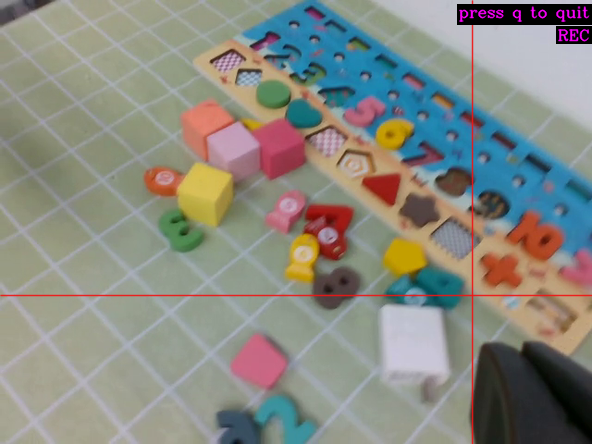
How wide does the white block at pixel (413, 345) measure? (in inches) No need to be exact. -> 2 inches.
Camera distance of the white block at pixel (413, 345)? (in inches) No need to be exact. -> 16 inches.
